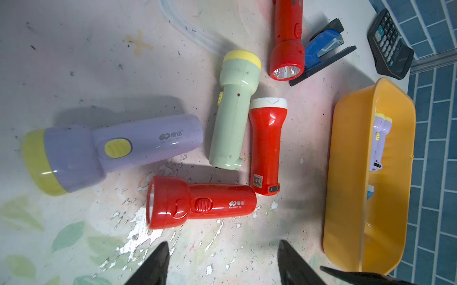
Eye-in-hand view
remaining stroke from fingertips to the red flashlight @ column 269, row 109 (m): 0.131
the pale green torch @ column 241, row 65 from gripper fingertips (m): 0.156
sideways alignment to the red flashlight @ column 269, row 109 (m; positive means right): 0.055
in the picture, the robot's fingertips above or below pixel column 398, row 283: above
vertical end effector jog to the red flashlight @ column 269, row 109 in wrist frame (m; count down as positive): -0.044
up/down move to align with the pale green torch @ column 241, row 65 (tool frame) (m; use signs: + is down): -0.088
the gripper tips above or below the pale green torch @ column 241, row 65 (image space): below
